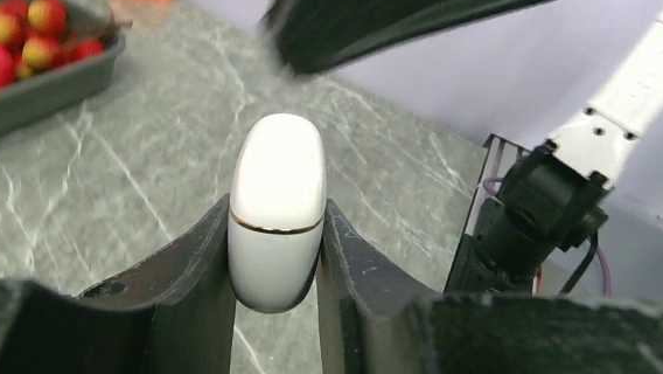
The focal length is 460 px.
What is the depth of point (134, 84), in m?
0.593
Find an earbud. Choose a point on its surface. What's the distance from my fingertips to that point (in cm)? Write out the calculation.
Where the fingertips would meet: pixel (281, 207), depth ~ 14.9 cm
Earbud: pixel (279, 189), depth ~ 10.6 cm
Ahead = object depth - fingertip depth = 10.6 - 14.9 = -4.3 cm
Right of the fingertips ~ 0.1 cm
Down from the fingertips ~ -0.9 cm
Straight-line distance = sqrt(ahead**2 + right**2 + down**2) = sqrt((-4.3)**2 + 0.1**2 + (-0.9)**2) = 4.4 cm
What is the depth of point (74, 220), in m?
0.403
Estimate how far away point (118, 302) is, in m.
0.067
